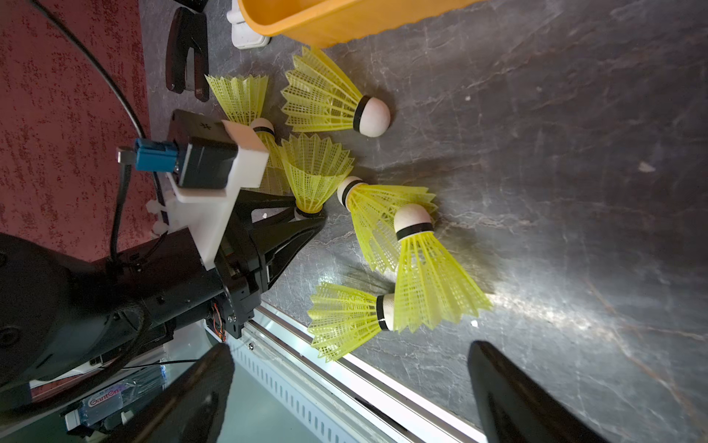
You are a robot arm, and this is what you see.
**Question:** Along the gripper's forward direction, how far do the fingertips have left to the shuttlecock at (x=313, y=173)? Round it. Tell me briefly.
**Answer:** Looks like 14cm.

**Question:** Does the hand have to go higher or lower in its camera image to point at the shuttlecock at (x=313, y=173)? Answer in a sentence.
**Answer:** The gripper should go up.

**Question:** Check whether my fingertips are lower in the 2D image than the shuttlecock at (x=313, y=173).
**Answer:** Yes.

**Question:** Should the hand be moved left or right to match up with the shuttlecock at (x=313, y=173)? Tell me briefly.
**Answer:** Left, I think.

